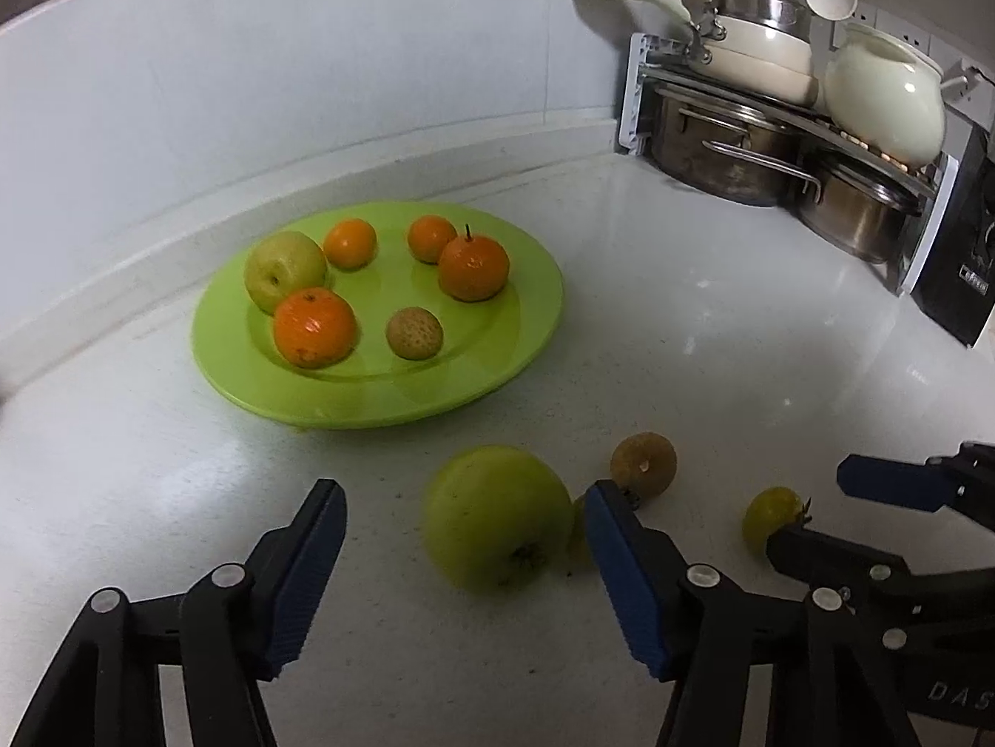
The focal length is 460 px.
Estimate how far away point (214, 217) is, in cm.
28.7
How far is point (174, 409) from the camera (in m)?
0.213
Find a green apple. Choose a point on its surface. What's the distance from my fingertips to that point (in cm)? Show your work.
Where the fingertips would meet: pixel (463, 489), depth ≈ 13.1 cm
Green apple: pixel (496, 520), depth ≈ 12.7 cm
Forward = object depth − fingertip depth = 12.7 − 13.1 = -0.4 cm
Right of the fingertips ≈ 1.0 cm
Down from the fingertips ≈ 0.9 cm
Total distance = √(forward² + right² + down²) = √((-0.4)² + 1.0² + 0.9²) = 1.4 cm
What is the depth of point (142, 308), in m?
0.275
